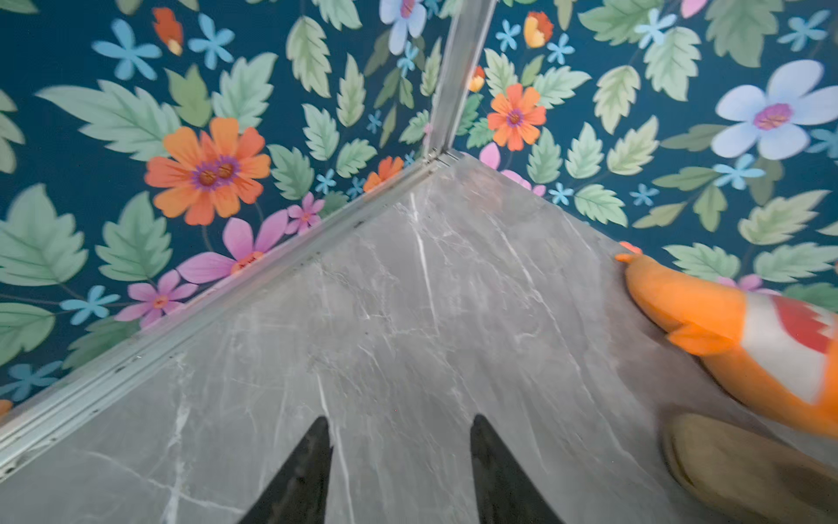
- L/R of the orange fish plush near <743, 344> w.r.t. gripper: right
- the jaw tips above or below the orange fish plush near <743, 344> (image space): below
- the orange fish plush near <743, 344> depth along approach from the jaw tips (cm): 14.0
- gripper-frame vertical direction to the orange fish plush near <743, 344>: down
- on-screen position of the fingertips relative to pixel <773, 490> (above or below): above
